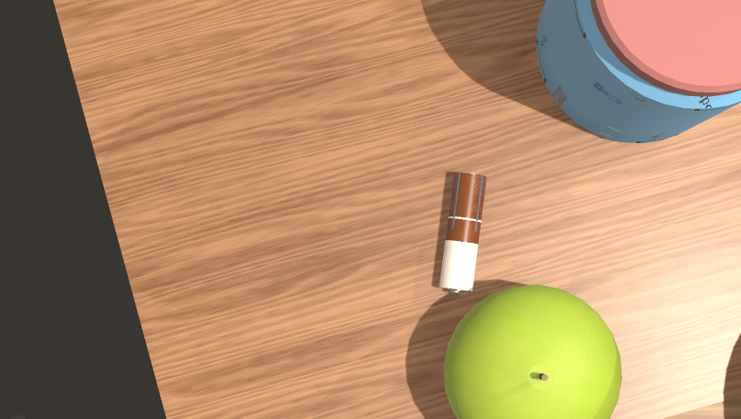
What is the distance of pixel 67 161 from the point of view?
1443 mm

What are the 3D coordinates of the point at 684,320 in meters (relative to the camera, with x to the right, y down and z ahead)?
(0.136, 0.048, 0.712)

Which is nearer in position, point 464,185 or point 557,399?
point 557,399

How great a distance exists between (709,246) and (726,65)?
0.164 meters

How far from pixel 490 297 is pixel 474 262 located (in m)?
0.033

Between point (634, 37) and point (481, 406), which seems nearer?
point (634, 37)

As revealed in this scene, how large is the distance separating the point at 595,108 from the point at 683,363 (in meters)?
0.128

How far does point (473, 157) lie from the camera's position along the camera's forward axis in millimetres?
715

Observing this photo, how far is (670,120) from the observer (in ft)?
2.041

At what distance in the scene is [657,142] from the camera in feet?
2.350

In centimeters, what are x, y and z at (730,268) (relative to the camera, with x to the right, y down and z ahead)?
(15.6, 2.6, 71.4)

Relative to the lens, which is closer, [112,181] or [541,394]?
[541,394]

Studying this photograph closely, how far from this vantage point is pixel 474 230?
2.297 ft

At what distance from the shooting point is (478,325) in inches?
25.94

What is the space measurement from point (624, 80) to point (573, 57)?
0.147 ft

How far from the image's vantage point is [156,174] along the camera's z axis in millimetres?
713

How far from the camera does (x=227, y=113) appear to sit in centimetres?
71.5
